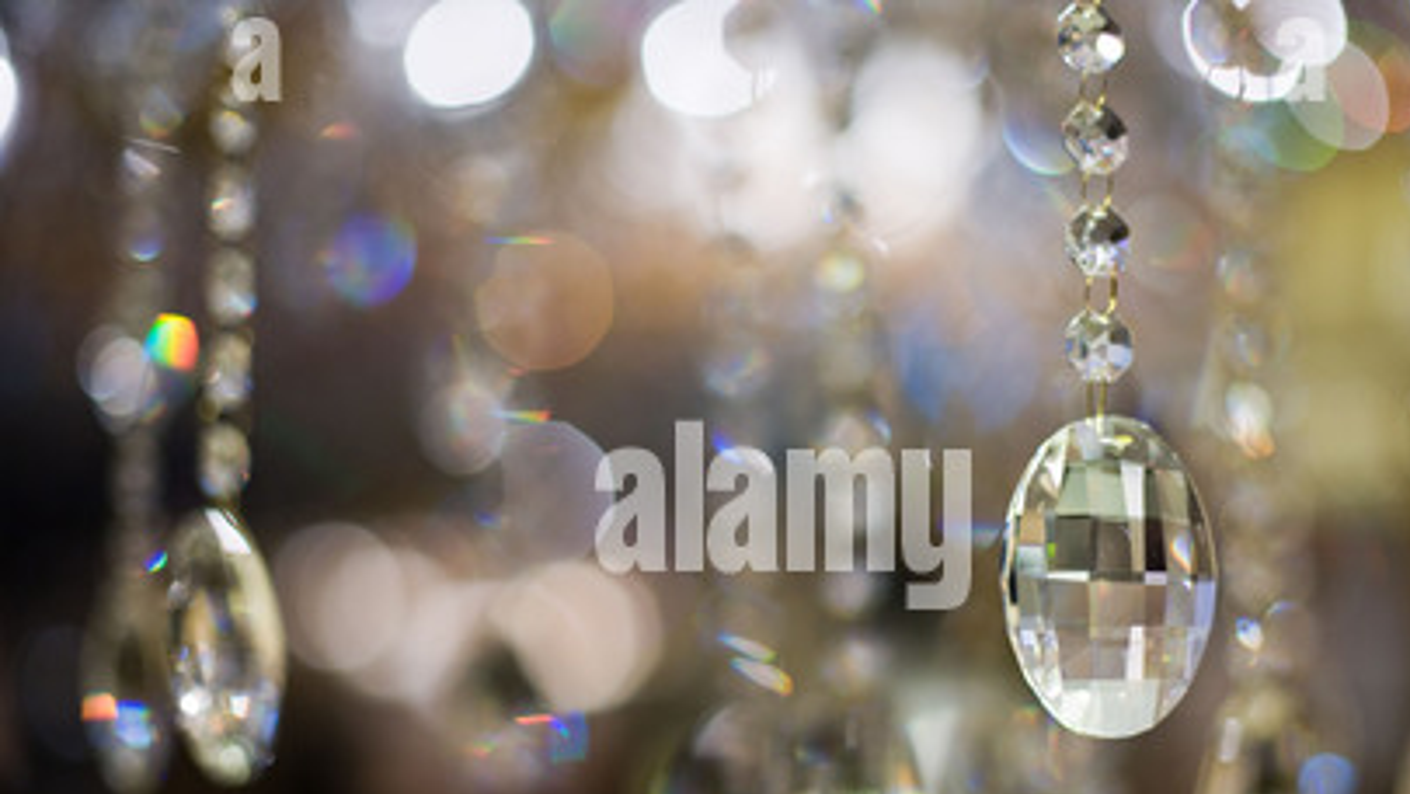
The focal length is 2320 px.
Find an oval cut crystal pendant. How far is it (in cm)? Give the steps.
Location: (1108, 576)
Opposite edges: (1105, 419), (1112, 736)
Span in pixels = √((1112 − 1105)² + (736 − 419)²) = 317 px
Physical span ≈ 4.8 cm
Distance from the camera = focal length × physical span ÷ span in pixels = 2320 × 4.8 ÷ 317 = 35.1 cm
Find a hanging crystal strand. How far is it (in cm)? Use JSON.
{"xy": [851, 642], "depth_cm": 46.2}
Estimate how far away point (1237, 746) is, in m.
0.476
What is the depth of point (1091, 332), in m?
0.364
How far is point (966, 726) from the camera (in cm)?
66.7
